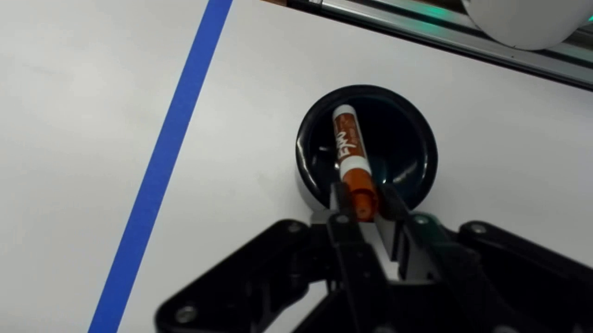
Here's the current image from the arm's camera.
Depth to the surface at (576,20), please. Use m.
0.331 meters.
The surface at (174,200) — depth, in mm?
318 millimeters.
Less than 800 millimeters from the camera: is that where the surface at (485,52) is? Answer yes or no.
Yes.
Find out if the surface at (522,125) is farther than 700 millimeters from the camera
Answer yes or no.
No.
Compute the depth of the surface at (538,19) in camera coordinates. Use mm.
328 millimeters.
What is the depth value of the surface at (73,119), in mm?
325 millimeters.
